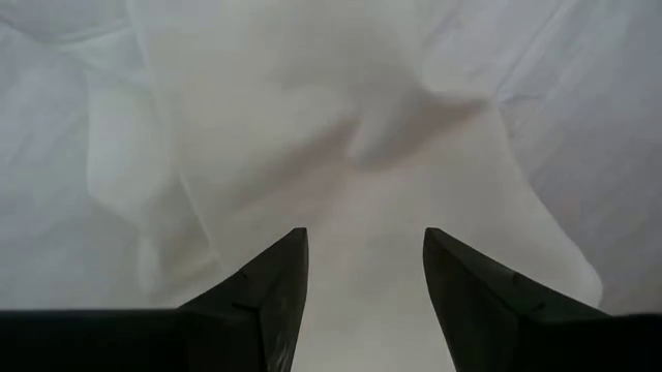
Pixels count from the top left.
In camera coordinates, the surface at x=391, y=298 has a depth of 14 cm.
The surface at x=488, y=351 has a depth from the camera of 7 cm.
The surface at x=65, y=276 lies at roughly 14 cm from the camera.
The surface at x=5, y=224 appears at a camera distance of 14 cm.
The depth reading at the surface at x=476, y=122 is 14 cm.
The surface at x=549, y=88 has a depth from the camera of 13 cm.
